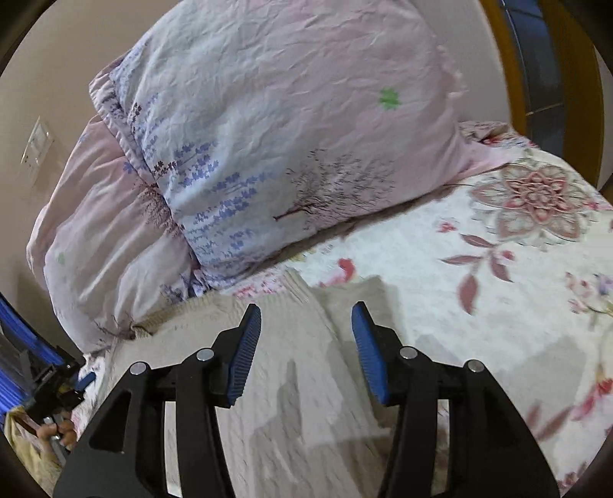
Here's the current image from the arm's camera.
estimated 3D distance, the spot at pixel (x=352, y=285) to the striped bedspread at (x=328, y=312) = no striped bedspread in view
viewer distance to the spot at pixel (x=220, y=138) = 210 millimeters
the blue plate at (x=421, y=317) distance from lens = not in this picture
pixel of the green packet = can't see any green packet
